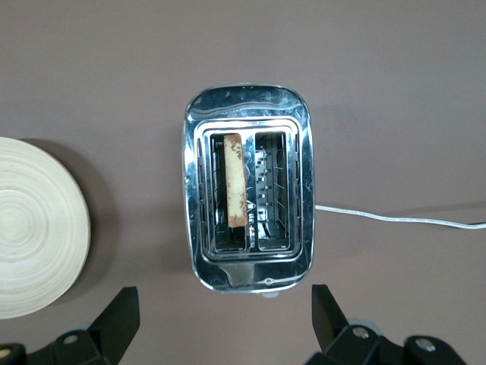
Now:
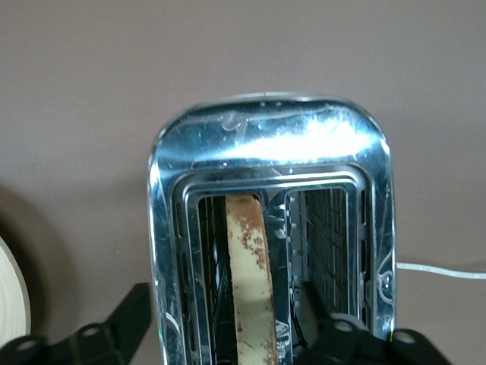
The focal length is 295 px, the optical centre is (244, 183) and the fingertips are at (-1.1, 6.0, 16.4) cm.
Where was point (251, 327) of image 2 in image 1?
[234, 187]
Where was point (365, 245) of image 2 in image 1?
[297, 164]
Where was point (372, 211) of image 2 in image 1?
[300, 145]
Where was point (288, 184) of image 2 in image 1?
[257, 129]
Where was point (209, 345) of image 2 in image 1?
[213, 220]
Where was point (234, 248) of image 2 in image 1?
[227, 150]
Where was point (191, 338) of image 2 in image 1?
[203, 214]
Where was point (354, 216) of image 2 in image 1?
[291, 147]
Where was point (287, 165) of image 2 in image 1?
[256, 119]
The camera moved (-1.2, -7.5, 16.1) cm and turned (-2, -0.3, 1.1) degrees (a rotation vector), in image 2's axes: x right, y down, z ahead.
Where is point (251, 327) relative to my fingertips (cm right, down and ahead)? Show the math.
Same point in image 1: (234, 187)
Lens distortion: small
Corrected for the turn = (234, 187) rotated by (2, 0.3, -1.1) degrees = (236, 177)
Disparity in y = 177 - 327 = -150 px
Pixels from centre = 177 - 183 = -6 px
Depth = (focal length * move down - pixels from centre * move ahead) / disparity = (295 * (-7.5) - (-6) * 16.1) / (-150) = (-2212.5 - (-96.6)) / (-150) = -2115.9 / (-150) = 14.1 cm
Right of the camera = (x - centre x) * depth / focal length = (251 - 244) * 14.1 / 295 = 0.3 cm
Down from the camera = (y - centre y) * depth / focal length = (327 - 183) * 14.1 / 295 = 6.9 cm
From the fingertips = (right, down, depth) - fingertips = (0.3, 6.9, 14.1) - (-1.1, 6.0, 16.4) = (1.4, 0.9, -2.3) cm
Between the fingers? yes
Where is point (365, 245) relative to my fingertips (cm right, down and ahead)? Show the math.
Same point in image 1: (297, 164)
Lens distortion: small
Corrected for the turn = (297, 164) rotated by (2, 0.3, -1.1) degrees = (298, 153)
Disparity in y = 153 - 245 = -92 px
Pixels from centre = 153 - 183 = -30 px
Depth = (focal length * move down - pixels from centre * move ahead) / disparity = (295 * (-7.5) - (-30) * 16.1) / (-92) = (-2212.5 - (-483)) / (-92) = -1729.5 / (-92) = 18.8 cm
Right of the camera = (x - centre x) * depth / focal length = (365 - 244) * 18.8 / 295 = 7.7 cm
Down from the camera = (y - centre y) * depth / focal length = (245 - 183) * 18.8 / 295 = 4.0 cm
From the fingertips = (right, down, depth) - fingertips = (7.7, 4.0, 18.8) - (-1.1, 6.0, 16.4) = (8.8, -2.0, 2.4) cm
Between the fingers? no
